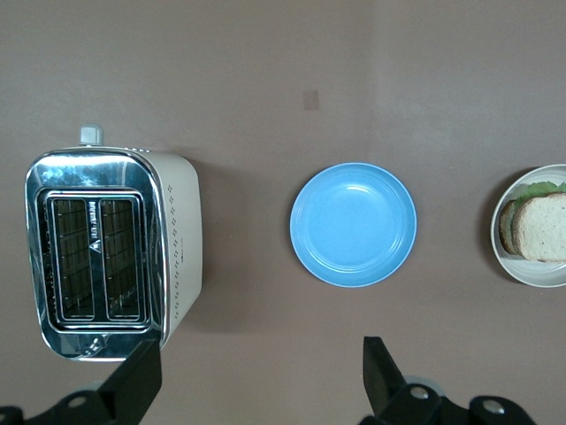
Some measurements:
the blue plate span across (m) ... 0.200
